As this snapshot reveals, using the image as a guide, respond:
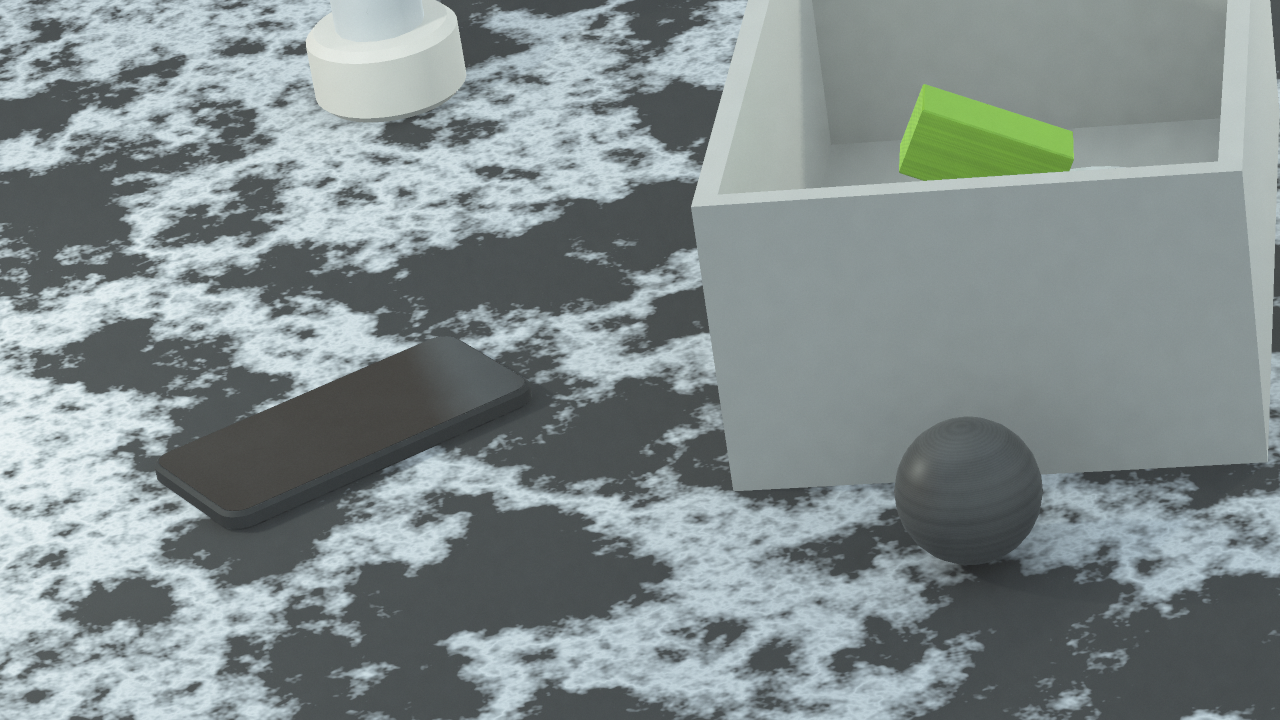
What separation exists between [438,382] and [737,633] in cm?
23.5

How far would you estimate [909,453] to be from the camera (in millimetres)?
1673

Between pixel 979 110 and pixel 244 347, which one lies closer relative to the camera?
pixel 979 110

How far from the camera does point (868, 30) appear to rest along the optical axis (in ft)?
6.498

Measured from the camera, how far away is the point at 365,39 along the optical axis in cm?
209.6

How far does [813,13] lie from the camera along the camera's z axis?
1980mm

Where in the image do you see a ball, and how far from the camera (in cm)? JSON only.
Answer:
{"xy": [968, 490], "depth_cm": 165.4}

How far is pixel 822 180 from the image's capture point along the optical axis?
197.7 cm

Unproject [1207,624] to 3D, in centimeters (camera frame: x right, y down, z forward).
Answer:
(19.8, 9.2, 162.8)

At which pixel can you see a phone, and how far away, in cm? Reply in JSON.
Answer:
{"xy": [341, 432], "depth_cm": 182.7}

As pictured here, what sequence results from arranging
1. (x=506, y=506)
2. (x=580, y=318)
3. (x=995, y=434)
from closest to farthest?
1. (x=995, y=434)
2. (x=506, y=506)
3. (x=580, y=318)

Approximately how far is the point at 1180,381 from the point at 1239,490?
45mm

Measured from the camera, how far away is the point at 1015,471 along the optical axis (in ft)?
5.446

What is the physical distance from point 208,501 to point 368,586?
93mm

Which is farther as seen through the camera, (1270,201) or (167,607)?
(1270,201)

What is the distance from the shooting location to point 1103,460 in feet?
5.680

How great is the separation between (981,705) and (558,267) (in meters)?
0.408

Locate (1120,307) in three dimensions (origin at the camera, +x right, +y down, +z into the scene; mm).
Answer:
(175, -19, 1700)

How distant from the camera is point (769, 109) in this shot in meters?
1.844
